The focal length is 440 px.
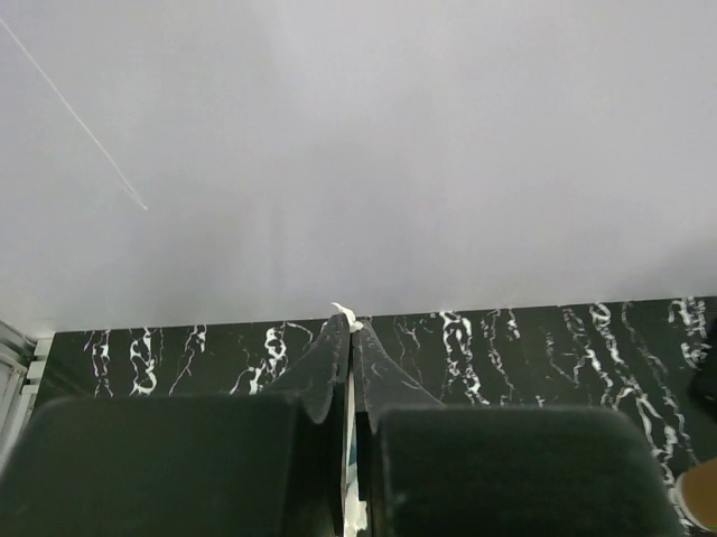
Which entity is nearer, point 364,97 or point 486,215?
point 364,97

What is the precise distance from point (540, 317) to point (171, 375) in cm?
48.7

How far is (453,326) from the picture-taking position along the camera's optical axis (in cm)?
58.6

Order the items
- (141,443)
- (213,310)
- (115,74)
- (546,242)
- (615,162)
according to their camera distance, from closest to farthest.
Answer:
1. (141,443)
2. (115,74)
3. (615,162)
4. (546,242)
5. (213,310)

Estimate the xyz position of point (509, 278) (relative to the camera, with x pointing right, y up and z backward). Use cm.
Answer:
(18.3, -0.7, -53.5)

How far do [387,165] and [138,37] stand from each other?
0.187 metres

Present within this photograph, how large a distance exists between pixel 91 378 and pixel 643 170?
627 millimetres

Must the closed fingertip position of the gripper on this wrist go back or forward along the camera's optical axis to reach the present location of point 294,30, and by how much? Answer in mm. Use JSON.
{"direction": "forward", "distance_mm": 102}

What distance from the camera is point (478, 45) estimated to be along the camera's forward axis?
0.271 metres

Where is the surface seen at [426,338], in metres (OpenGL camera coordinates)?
(0.087, -0.087, -0.574)

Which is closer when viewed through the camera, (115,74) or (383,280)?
(115,74)

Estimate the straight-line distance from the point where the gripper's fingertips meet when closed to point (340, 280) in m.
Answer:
0.347

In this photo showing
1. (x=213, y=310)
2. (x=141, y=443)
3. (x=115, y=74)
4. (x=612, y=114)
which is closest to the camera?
(x=141, y=443)

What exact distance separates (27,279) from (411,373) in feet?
1.601

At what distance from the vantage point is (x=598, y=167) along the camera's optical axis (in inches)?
14.96

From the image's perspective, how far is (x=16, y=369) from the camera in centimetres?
53.1

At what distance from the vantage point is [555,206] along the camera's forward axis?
0.420 m

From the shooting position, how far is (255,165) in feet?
1.096

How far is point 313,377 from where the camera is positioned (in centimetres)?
9.1

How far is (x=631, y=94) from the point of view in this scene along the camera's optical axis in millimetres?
316

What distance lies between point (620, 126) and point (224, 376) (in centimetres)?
47.9

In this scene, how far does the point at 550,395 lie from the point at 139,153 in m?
0.519

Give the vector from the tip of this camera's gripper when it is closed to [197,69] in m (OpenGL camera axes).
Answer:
(-0.097, 0.143, -0.115)

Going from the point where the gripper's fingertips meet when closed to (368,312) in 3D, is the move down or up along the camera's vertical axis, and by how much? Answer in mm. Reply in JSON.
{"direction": "down", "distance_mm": 33}

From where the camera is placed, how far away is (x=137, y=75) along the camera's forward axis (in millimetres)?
263

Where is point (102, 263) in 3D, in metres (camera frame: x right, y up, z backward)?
(-0.252, 0.009, -0.424)

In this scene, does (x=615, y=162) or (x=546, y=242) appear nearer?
(x=615, y=162)
